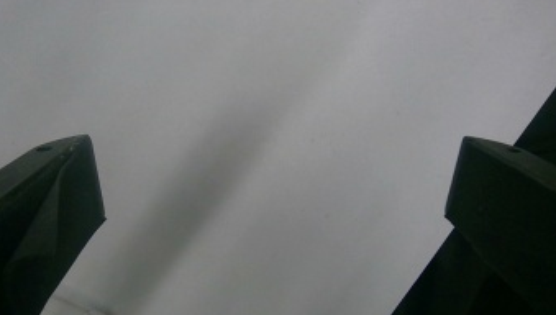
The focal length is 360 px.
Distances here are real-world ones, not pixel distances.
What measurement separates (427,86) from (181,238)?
14.0cm

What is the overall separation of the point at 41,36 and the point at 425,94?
17.1 cm

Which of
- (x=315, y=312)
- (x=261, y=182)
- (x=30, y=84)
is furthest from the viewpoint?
(x=315, y=312)

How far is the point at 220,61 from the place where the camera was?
151 millimetres

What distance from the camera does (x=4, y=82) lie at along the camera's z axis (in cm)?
12.8

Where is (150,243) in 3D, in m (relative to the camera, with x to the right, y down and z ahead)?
(-0.057, 0.038, 0.154)

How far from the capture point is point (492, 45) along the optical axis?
19.0cm

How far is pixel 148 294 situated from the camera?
0.157 metres

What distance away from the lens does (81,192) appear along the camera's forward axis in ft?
0.242

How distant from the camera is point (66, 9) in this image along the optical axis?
0.429ft

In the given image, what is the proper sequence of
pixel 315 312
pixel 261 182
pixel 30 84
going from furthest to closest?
1. pixel 315 312
2. pixel 261 182
3. pixel 30 84

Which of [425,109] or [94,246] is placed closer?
[94,246]

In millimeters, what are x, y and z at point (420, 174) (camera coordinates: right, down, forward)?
(74, 9, 190)

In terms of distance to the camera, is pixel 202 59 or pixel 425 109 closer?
pixel 202 59

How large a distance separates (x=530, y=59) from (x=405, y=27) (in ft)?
0.259

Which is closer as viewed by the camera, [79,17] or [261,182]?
[79,17]

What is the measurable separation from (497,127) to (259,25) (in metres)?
0.141

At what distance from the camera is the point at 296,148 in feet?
0.548

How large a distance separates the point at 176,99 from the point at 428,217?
5.71 inches

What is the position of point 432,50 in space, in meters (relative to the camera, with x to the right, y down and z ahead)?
(0.075, -0.052, 0.180)

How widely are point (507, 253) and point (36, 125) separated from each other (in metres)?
0.158

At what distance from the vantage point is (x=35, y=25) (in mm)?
129

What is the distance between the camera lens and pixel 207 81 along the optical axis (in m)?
0.150
